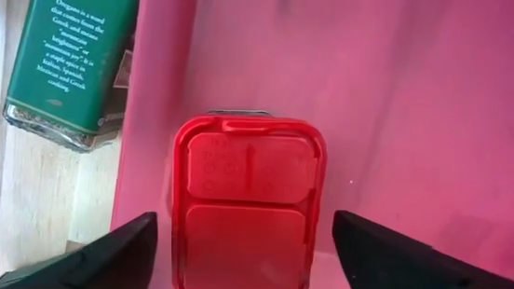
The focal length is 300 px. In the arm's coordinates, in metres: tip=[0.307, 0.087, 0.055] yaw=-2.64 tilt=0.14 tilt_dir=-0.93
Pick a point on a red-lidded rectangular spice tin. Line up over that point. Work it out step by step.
Red-lidded rectangular spice tin: pixel (246, 222)
Going straight down, the gripper lands at: (246, 223)
Error right in the picture ≈ -0.002 m
Error up in the picture ≈ 0.005 m
Picture right, in the arm's axes = (cos(yaw), sin(yaw)) = (cos(-2.64), sin(-2.64)) = (-0.877, -0.481)
Picture up, in the arm's axes = (-sin(yaw), cos(yaw)) = (0.481, -0.877)
Move = error right × picture right + error up × picture up = -0.002 × (-0.877, -0.481) + 0.005 × (0.481, -0.877) = (0.004, -0.003) m
Target = tip + move = (0.307, 0.087) + (0.004, -0.003) = (0.311, 0.084) m
Distance to move = √(0.004² + (-0.003)²) = 0.005 m
Lined up before moving (within 0.02 m)? 0.005 < 0.02, so yes
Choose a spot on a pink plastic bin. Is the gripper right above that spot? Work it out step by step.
Pink plastic bin: pixel (402, 111)
Going straight down, the gripper lands at: (246, 223)
Error right in the picture ≈ 0.091 m
Error up in the picture ≈ 0.038 m
Picture right, in the arm's axes = (cos(yaw), sin(yaw)) = (cos(-2.64), sin(-2.64)) = (-0.877, -0.481)
Picture up, in the arm's axes = (-sin(yaw), cos(yaw)) = (0.481, -0.877)
Move = error right × picture right + error up × picture up = 0.091 × (-0.877, -0.481) + 0.038 × (0.481, -0.877) = (-0.062, -0.077) m
Target = tip + move = (0.307, 0.087) + (-0.062, -0.077) = (0.245, 0.010) m
Distance to move = √((-0.062)² + (-0.077)²) = 0.099 m
Lined up (within 0.02 m)? 0.099 ≥ 0.02, so no
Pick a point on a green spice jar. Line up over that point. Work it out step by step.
Green spice jar: pixel (67, 75)
Going straight down, the gripper lands at: (246, 223)
Error right in the picture ≈ -0.074 m
Error up in the picture ≈ 0.054 m
Picture right, in the arm's axes = (cos(yaw), sin(yaw)) = (cos(-2.64), sin(-2.64)) = (-0.877, -0.481)
Picture up, in the arm's axes = (-sin(yaw), cos(yaw)) = (0.481, -0.877)
Move = error right × picture right + error up × picture up = -0.074 × (-0.877, -0.481) + 0.054 × (0.481, -0.877) = (0.091, -0.012) m
Target = tip + move = (0.307, 0.087) + (0.091, -0.012) = (0.398, 0.075) m
Distance to move = √(0.091² + (-0.012)²) = 0.092 m
Lined up before moving (within 0.02 m)? 0.092 ≥ 0.02, so no
